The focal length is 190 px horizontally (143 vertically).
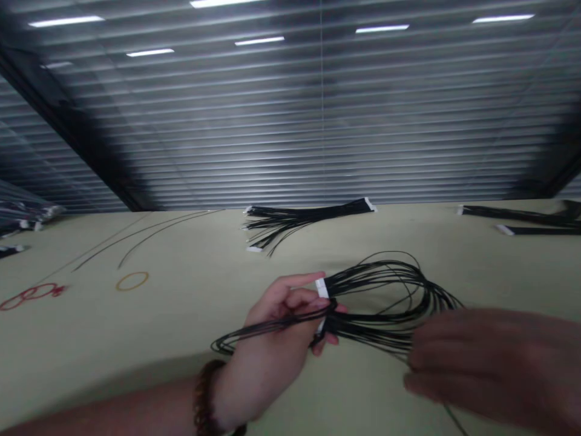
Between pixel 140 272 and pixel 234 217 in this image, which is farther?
pixel 234 217

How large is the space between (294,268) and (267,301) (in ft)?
0.462

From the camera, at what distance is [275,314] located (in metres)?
0.168

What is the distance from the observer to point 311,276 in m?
0.185

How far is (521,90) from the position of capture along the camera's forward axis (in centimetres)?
33.2

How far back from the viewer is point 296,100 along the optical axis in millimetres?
379

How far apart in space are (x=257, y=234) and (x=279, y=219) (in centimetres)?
7.9

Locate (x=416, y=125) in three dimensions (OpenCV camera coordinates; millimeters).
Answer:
(254, -246, 380)

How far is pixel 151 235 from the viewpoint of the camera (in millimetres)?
435

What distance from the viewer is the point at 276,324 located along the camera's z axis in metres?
0.155

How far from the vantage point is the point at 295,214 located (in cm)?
47.1

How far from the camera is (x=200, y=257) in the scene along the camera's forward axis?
0.350 m

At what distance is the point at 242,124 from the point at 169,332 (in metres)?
0.489

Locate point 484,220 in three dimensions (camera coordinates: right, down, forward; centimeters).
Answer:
(39.5, 0.9, 37.4)

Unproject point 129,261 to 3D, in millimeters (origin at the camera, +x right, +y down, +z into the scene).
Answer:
(-293, 106, 362)

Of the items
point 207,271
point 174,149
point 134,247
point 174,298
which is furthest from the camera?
point 174,149

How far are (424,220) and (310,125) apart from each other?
36.4 centimetres

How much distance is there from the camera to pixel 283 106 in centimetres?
39.0

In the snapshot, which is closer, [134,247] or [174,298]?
[174,298]

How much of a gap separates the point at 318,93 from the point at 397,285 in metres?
0.456

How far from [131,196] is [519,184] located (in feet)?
3.326

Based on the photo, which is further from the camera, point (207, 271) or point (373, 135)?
point (373, 135)

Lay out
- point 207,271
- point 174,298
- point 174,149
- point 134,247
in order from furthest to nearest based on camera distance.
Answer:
point 174,149
point 134,247
point 207,271
point 174,298
